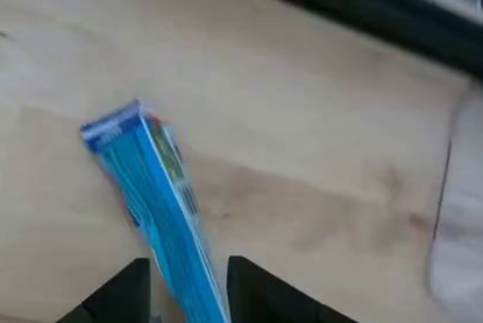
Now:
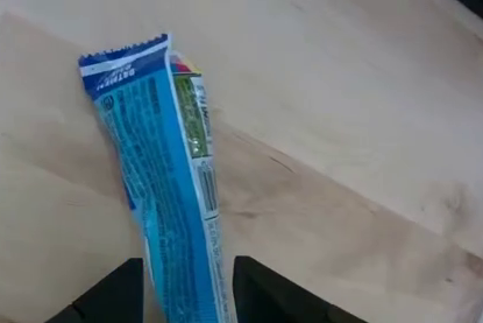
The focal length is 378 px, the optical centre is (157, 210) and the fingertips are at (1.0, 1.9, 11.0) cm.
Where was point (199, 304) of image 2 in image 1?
[199, 284]
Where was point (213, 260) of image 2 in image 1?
[203, 253]
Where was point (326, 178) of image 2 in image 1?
[280, 177]
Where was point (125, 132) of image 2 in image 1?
[122, 173]
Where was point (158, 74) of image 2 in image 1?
[138, 129]
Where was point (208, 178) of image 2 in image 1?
[188, 195]
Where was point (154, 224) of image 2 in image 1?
[155, 233]
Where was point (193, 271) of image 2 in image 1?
[190, 263]
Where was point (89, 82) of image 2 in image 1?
[91, 143]
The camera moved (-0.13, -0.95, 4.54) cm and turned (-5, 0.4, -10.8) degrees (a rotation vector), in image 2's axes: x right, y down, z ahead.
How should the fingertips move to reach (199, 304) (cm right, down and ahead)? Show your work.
In image 1: (199, 284)
Lens distortion: small
Without the rotation = (199, 284) rotated by (5, -0.4, 10.8) degrees = (184, 257)
Parallax in y = 257 - 304 = -47 px
Pixels from centre = 257 - 210 = 47 px
Depth = (focal length * move down - pixels from centre * move ahead) / parallax = (378 * (-0.95) - 47 * 4.54) / (-47) = (-359.1 - 213.38) / (-47) = -572.48 / (-47) = 12.2 cm
Right of the camera = (x - centre x) * depth / focal length = (199 - 157) * 12.2 / 378 = 1.4 cm
Down from the camera = (y - centre y) * depth / focal length = (304 - 210) * 12.2 / 378 = 3.0 cm
Offset = (right, down, depth) - fingertips = (1.4, 3.0, 12.2) - (1.0, 1.9, 11.0) = (0.4, 1.1, 1.2) cm
Between the fingers? maybe
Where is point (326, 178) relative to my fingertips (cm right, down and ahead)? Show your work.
In image 1: (280, 177)
Lens distortion: small
Without the rotation = (280, 177) rotated by (5, -0.4, 10.8) degrees = (285, 167)
Parallax in x = 285 - 326 = -41 px
Pixels from centre = 285 - 157 = 128 px
Depth = (focal length * move right - pixels from centre * move ahead) / parallax = (378 * (-0.13) - 128 * 4.54) / (-41) = (-49.14 - 581.12) / (-41) = -630.26 / (-41) = 15.4 cm
Right of the camera = (x - centre x) * depth / focal length = (326 - 157) * 15.4 / 378 = 6.9 cm
Down from the camera = (y - centre y) * depth / focal length = (178 - 210) * 15.4 / 378 = -1.3 cm
Offset = (right, down, depth) - fingertips = (6.9, -1.3, 15.4) - (1.0, 1.9, 11.0) = (5.9, -3.2, 4.4) cm
Between the fingers? no
